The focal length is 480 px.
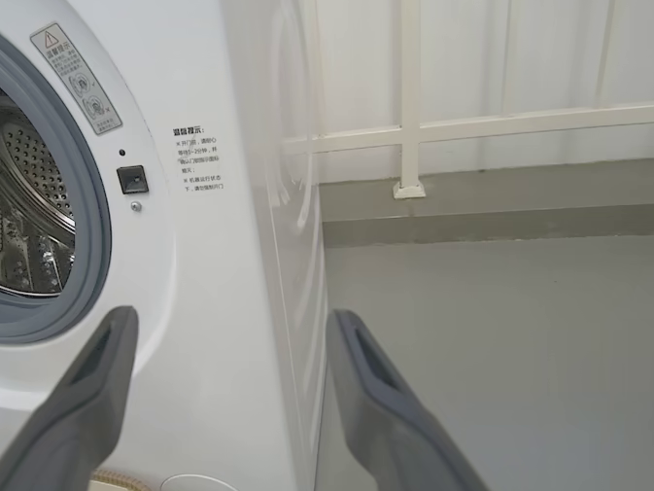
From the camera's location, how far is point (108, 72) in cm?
29.6

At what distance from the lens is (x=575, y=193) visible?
1.166 meters

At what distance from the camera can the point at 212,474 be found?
47.3 centimetres

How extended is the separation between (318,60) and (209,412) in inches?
32.31

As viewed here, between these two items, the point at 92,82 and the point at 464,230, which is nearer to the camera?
the point at 92,82

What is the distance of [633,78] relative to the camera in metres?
1.053

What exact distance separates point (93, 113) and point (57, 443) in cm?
30.6

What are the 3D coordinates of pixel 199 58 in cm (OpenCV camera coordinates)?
(-7.6, -11.3, 27.8)

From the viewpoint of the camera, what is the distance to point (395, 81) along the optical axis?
1.073 metres

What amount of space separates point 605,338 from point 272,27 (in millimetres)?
739

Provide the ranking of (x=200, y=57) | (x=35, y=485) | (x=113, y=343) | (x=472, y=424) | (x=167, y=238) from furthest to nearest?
(x=472, y=424), (x=167, y=238), (x=200, y=57), (x=113, y=343), (x=35, y=485)

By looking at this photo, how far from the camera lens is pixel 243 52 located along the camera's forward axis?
293 mm

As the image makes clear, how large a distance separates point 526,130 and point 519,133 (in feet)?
0.043

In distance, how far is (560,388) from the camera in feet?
2.507

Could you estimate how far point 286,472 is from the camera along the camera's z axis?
458 millimetres

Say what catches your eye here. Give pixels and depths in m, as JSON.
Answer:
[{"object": "white washing machine", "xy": [227, 70], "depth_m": 0.282}, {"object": "white railing", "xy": [519, 118], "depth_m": 1.081}]

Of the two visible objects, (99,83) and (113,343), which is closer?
(113,343)

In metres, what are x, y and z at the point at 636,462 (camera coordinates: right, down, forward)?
(0.361, 0.258, 0.651)
